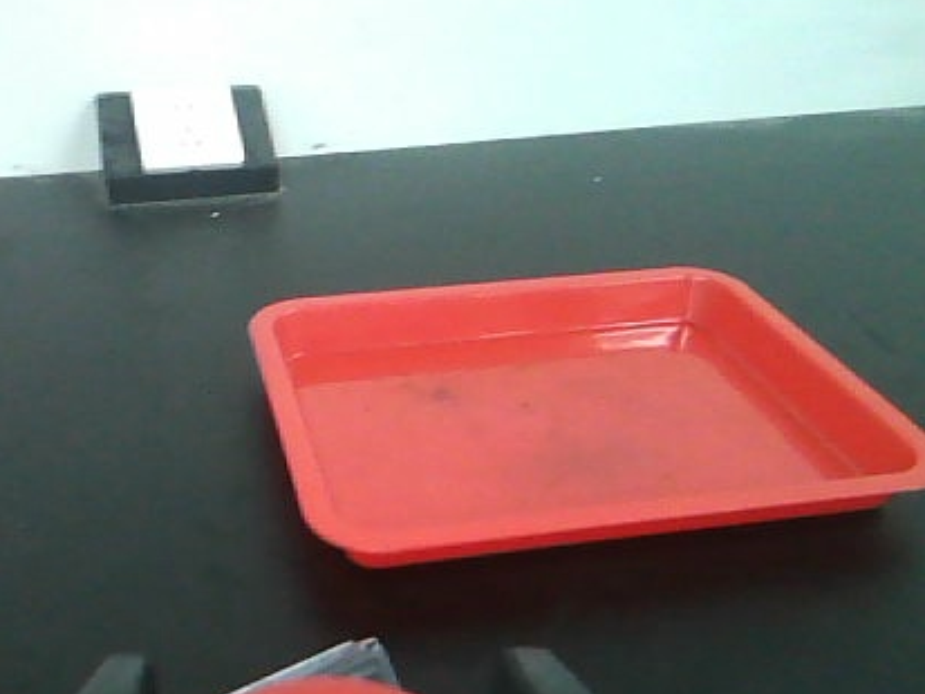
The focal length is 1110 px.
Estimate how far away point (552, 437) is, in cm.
63.3
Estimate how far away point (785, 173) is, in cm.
100.6
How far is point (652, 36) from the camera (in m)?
1.071
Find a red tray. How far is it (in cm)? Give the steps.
Position in the image: (460, 421)
Edges: (282, 440), (851, 371)
Apparent span = √((851 − 282)² + (440 − 371)²) = 573 px
True span ≈ 32.8 cm
Depth = focal length × true span / apparent span = 1110 × 32.8 / 573 = 63.5 cm
